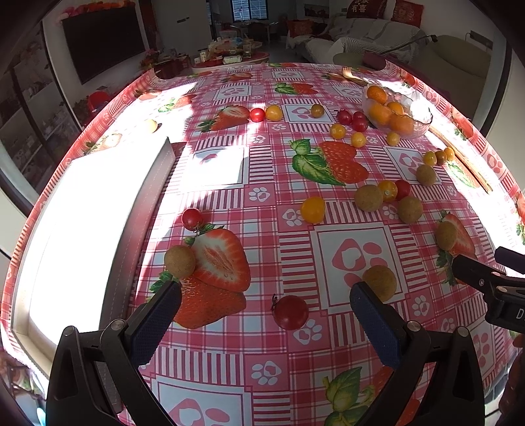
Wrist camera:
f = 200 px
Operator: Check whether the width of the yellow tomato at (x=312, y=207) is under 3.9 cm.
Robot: Yes
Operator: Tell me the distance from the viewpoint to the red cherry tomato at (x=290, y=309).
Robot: I'd estimate 12.0 cm.
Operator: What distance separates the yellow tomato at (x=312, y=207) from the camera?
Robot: It's roughly 15.6 cm from the lens.
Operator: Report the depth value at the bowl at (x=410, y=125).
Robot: It's roughly 19.6 cm from the lens.
